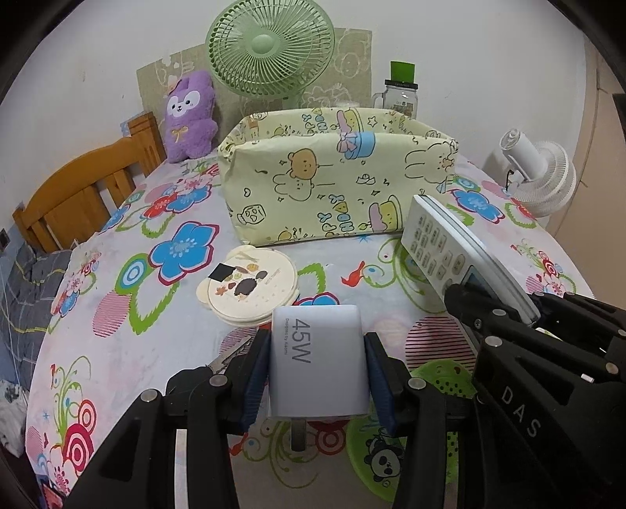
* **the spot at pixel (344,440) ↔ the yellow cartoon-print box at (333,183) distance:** 17.1 cm
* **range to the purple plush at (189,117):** 38.2 cm
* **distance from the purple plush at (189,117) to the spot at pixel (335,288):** 49.1 cm
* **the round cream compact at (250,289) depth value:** 17.3 cm
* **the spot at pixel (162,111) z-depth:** 42.1 cm
